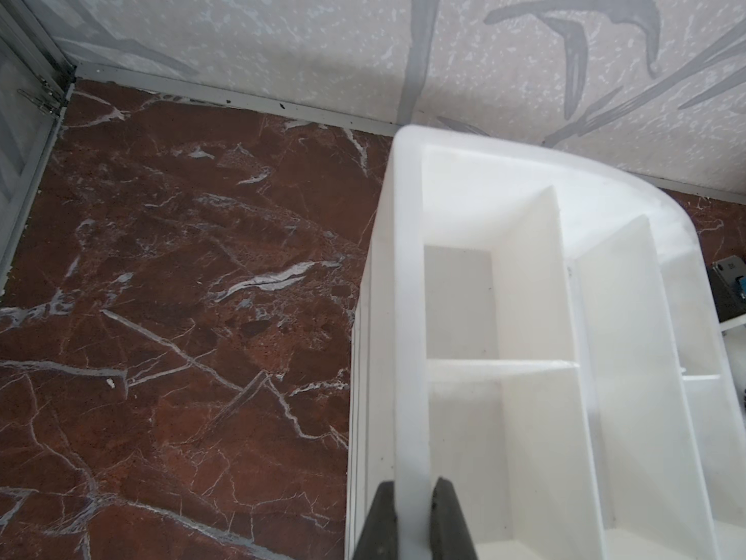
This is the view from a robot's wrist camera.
1. How far sideways must you move the gripper to be aligned with the white organizer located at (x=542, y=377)?
right: 4.8 cm
2. If the end effector travels 9 cm straight along where it's pointed, does it stop short of the white organizer?
no
3. The white organizer relative to the end effector axis, up/down, as seen from the wrist camera?
up: 0.5 cm
